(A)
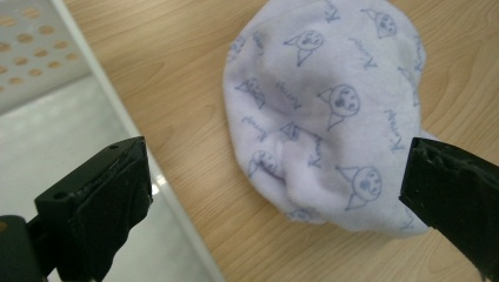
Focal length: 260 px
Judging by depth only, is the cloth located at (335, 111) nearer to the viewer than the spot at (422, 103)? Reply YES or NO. YES.
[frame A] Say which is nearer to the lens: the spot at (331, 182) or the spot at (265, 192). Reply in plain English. Between the spot at (265, 192) and the spot at (331, 182), the nearer to the camera turns out to be the spot at (331, 182).
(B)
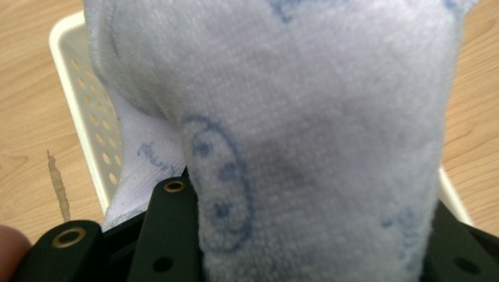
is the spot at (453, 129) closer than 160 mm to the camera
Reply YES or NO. NO.
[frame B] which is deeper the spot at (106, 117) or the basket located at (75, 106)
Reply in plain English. As for the spot at (106, 117) and the basket located at (75, 106), the farther away is the spot at (106, 117).
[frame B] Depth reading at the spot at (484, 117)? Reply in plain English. From where the picture was taken, the spot at (484, 117) is about 258 mm away.
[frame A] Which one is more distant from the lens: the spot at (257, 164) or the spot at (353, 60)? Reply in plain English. Ranking the spot at (257, 164) and the spot at (353, 60) by depth, the farther comes out as the spot at (257, 164).
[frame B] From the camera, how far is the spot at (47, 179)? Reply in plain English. In camera coordinates, the spot at (47, 179) has a depth of 241 mm.
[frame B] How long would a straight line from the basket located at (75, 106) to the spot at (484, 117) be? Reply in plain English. The estimated distance from the spot at (484, 117) to the basket located at (75, 106) is 365 mm.
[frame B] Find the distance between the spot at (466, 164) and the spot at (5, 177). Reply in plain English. The distance from the spot at (466, 164) to the spot at (5, 177) is 446 mm.
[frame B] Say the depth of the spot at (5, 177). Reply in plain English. The camera is separated from the spot at (5, 177) by 241 mm.
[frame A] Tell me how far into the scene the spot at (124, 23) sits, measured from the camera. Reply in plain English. Judging by eye, the spot at (124, 23) is 249 mm from the camera.
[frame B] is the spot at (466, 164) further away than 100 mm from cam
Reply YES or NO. YES.
